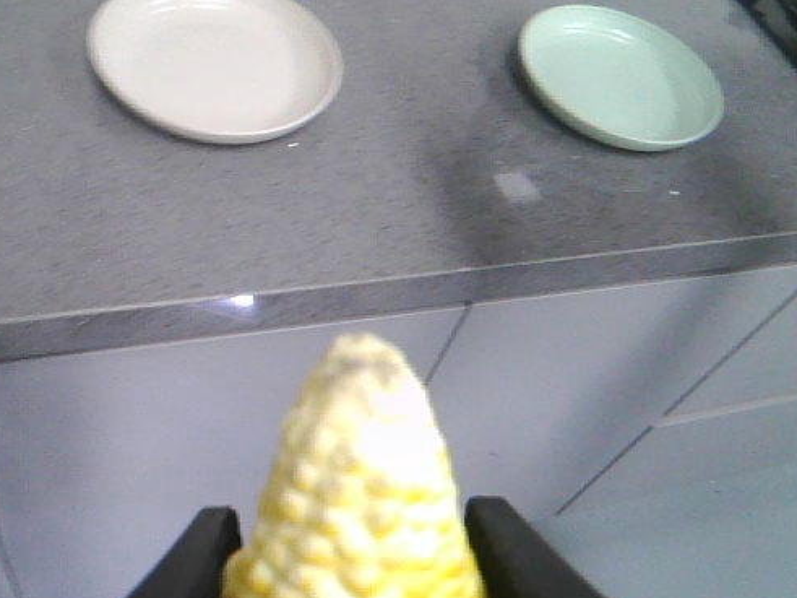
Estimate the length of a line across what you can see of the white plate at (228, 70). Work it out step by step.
Real size ≈ 20.0 cm
Opposite edges: (94, 70), (341, 70)
Size in pixels = 341 - 94 = 247 px
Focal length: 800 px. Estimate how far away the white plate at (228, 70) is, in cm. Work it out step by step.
Depth = focal length × real size / size in pixels = 800 × 20.0 / 247 = 64.8 cm
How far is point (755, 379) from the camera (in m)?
1.076
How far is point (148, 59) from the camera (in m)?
0.661
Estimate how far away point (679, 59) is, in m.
0.795
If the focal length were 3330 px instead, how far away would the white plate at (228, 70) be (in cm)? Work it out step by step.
Depth = focal length × real size / size in pixels = 3330 × 20.0 / 247 = 269.6 cm
